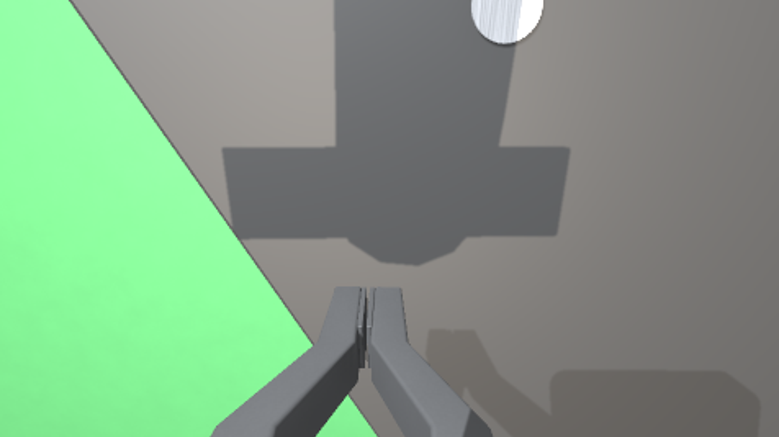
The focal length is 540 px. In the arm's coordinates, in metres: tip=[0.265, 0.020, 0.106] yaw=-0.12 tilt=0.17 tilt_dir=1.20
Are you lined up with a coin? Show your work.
Coin: at (506, 4)
Where the gripper would land: (373, 214)
Offset right in the picture ~ 0.044 m
Offset up in the picture ~ 0.075 m
Picture right, in the arm's axes = (cos(yaw), sin(yaw)) = (cos(-0.12), sin(-0.12)) = (0.993, -0.120)
Picture up, in the arm's axes = (-sin(yaw), cos(yaw)) = (0.120, 0.993)
Move = offset right * picture right + offset up * picture up = 0.044 * (0.993, -0.120) + 0.075 * (0.120, 0.993) = (0.053, 0.069) m
Goal = tip + move = (0.265, 0.020) + (0.053, 0.069) = (0.318, 0.089) m
Distance to move = sqrt(0.053**2 + 0.069**2) = 0.087 m
Lined up (within 0.02 m)? 0.087 >= 0.02, so no
